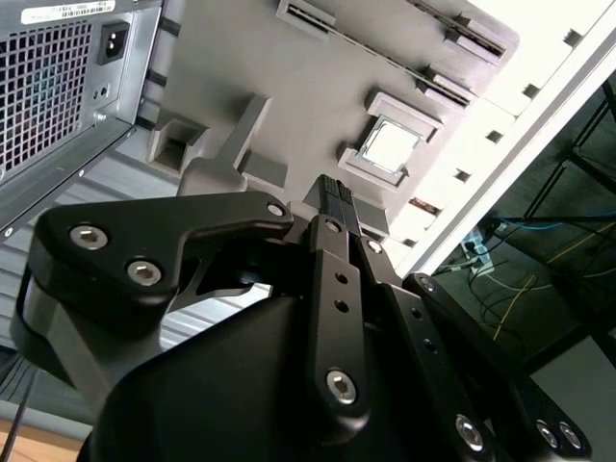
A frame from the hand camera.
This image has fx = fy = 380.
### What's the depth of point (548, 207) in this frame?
125.3 centimetres

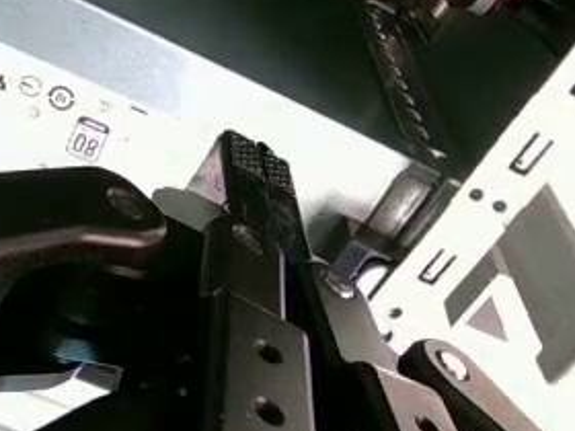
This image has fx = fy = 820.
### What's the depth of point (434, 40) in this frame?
30.6 centimetres

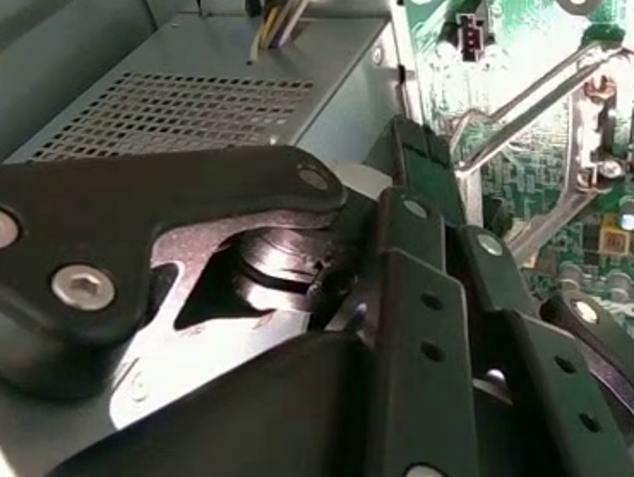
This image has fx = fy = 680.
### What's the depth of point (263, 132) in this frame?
17.7 centimetres

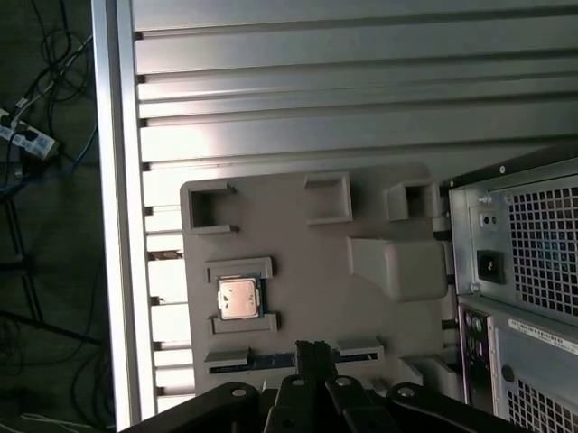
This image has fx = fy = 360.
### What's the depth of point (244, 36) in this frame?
32.1 centimetres

